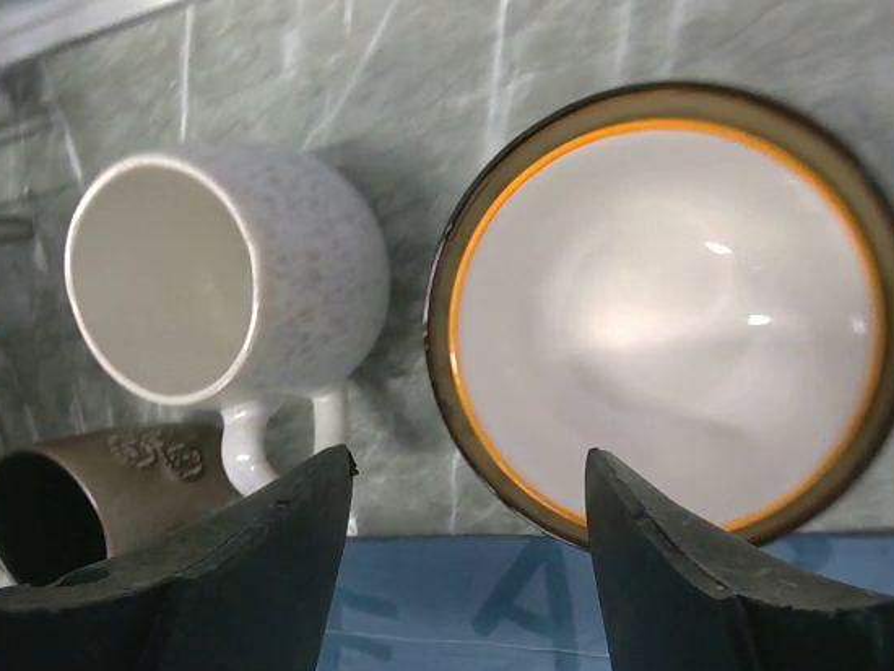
To place the white mug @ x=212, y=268 at the blue placemat @ x=465, y=670, the robot would have to move it horizontally to the right in the image.
Seen from the camera, the offset of the wider brown-rimmed ceramic bowl @ x=675, y=285 from the blue placemat @ x=465, y=670 is 0.07 m to the right, 0.16 m up and 0.10 m back.
Vertical direction in the photo, the white mug to the blue placemat @ x=465, y=670: down.
